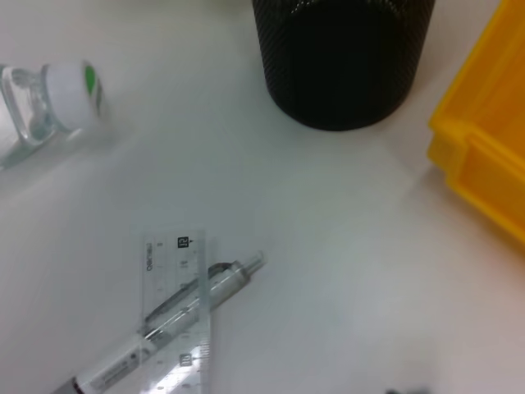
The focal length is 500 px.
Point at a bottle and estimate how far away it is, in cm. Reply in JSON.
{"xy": [341, 57], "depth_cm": 19.8}
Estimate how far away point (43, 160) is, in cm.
26.5
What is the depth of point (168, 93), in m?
0.274
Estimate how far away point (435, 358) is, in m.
0.208
